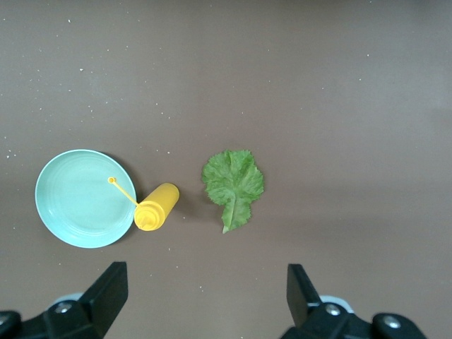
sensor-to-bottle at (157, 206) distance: 41.2 centimetres
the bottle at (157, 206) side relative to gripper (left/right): left
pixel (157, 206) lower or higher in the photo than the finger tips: higher
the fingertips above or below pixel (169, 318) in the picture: above
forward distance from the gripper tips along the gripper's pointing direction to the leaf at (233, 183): 37.5 centimetres
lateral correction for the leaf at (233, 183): right by 2.5 centimetres
